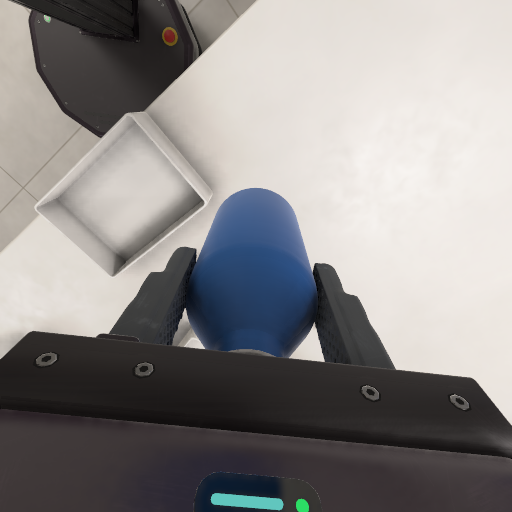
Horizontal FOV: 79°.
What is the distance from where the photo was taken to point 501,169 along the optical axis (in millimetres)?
488

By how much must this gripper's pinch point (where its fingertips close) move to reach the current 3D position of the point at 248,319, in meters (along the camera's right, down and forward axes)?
(-0.002, 0.014, -0.053)

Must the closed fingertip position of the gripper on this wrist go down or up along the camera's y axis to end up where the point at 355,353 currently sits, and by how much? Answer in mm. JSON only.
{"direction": "down", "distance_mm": 23}

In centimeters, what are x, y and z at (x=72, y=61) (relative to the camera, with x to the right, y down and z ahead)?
(-59.0, -62.5, 99.4)

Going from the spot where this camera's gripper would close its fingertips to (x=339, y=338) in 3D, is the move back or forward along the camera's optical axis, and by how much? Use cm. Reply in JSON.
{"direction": "back", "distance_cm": 5.4}

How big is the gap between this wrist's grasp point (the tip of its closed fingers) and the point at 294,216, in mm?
59

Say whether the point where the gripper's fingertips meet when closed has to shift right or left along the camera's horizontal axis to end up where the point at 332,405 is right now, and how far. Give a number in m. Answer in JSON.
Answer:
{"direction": "right", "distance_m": 0.017}

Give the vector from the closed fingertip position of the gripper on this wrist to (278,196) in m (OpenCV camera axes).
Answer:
(0.016, -0.049, 0.047)

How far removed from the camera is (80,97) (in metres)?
1.040

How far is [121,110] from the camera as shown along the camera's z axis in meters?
1.055

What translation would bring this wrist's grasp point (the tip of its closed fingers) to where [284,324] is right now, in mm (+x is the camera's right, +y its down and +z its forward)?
(12, 17, -48)

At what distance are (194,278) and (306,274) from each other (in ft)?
0.158

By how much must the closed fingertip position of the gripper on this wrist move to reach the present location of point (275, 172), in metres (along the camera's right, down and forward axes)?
(0.032, -0.143, 0.334)

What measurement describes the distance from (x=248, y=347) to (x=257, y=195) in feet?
0.388

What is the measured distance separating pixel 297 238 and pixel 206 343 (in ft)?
0.239

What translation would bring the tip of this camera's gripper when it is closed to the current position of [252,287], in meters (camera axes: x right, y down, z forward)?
(0.000, 0.004, -0.046)

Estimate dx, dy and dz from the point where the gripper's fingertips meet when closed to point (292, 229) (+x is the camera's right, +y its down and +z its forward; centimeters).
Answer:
(2.1, -2.3, 0.4)

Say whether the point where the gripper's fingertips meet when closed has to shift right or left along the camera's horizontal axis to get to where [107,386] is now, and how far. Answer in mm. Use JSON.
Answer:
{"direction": "left", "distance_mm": 29}

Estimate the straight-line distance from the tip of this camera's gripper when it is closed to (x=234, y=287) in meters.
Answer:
0.046

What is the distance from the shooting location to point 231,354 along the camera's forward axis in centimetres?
7.5
